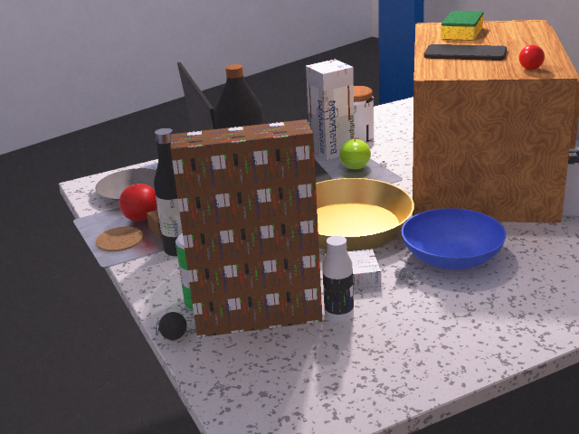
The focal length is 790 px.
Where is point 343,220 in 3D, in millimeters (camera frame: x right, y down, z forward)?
(103, 6, 1515)

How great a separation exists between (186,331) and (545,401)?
119.8 centimetres

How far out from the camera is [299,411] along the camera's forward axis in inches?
41.52

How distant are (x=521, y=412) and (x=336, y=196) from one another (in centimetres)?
85.5

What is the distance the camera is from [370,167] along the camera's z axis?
1.725m

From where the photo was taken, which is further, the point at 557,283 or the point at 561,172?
the point at 561,172

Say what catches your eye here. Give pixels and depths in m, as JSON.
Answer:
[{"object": "box", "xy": [330, 106], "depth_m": 1.721}, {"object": "bolt", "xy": [403, 273], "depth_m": 1.315}, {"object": "bowl", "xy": [453, 238], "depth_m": 1.423}]

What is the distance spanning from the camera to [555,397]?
2.067 metres

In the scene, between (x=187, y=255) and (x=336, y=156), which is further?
(x=336, y=156)

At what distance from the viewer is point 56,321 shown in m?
2.509

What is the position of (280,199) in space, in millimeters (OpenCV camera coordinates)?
(-14, -25, 1125)

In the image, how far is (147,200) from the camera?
1.528 m

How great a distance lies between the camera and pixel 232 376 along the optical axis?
3.699ft

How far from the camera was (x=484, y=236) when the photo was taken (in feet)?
4.587

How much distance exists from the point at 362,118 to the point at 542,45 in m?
0.449

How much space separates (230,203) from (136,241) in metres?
0.425

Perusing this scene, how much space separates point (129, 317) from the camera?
250.3 cm
